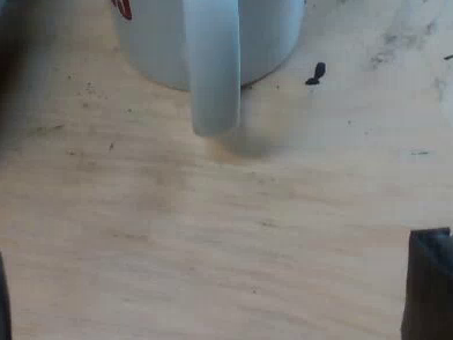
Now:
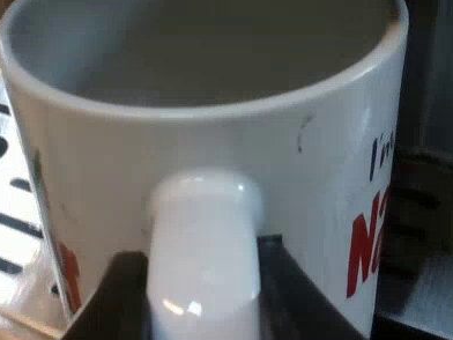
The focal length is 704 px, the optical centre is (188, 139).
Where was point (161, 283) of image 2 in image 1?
moved
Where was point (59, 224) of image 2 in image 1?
moved
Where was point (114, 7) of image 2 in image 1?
out of view
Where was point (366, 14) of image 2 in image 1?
out of view
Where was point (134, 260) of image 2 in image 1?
on the gripper
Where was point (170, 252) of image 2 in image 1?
moved
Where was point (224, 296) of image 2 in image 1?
moved
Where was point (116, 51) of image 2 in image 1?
out of view
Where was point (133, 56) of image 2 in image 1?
out of view
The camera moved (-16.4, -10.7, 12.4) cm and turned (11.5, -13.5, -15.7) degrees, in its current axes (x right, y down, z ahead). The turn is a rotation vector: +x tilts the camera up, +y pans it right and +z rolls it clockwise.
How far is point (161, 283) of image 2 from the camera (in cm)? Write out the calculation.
In image 1: it moved, so can't triangulate
Estimated depth ≈ 9.7 cm
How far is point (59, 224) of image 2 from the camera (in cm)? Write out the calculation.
In image 1: it moved, so can't triangulate
Estimated depth ≈ 14.5 cm
